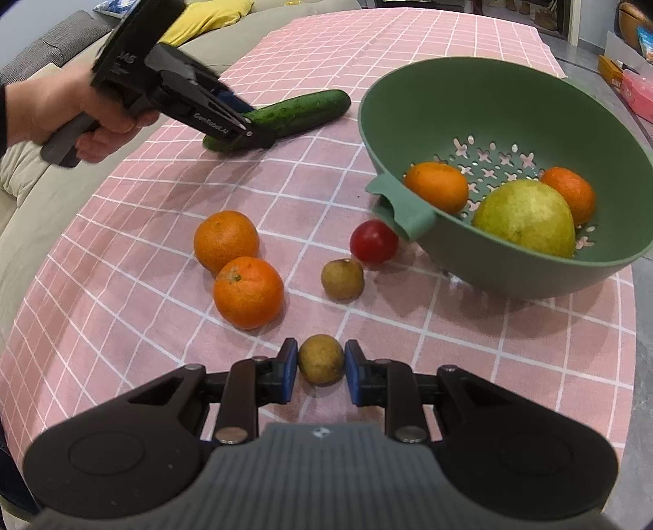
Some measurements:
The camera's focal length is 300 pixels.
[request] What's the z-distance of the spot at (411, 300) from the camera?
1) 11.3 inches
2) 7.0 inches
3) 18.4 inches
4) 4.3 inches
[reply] 2
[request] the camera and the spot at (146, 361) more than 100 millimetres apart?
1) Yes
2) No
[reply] 1
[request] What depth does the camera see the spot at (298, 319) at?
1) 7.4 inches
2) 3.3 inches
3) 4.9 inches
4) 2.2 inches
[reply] 1
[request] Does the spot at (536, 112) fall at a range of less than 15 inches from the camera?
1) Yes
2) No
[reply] 1
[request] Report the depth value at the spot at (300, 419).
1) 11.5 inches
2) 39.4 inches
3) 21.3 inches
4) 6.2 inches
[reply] 4
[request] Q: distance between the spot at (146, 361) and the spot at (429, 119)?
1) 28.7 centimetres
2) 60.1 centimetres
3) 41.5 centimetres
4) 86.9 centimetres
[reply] 1
